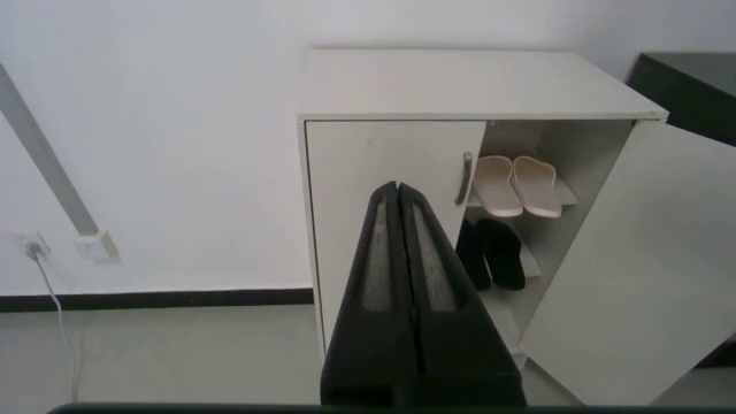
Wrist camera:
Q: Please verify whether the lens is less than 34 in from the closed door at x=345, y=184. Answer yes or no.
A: yes
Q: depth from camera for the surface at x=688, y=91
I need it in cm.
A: About 55.1 cm.
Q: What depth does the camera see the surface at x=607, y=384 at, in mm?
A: 671 mm.
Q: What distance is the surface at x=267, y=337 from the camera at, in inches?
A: About 36.1 in from the camera.
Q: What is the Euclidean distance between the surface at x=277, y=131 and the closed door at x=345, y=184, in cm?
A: Looks like 28.1 cm.
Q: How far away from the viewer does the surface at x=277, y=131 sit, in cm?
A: I'd say 67.8 cm.
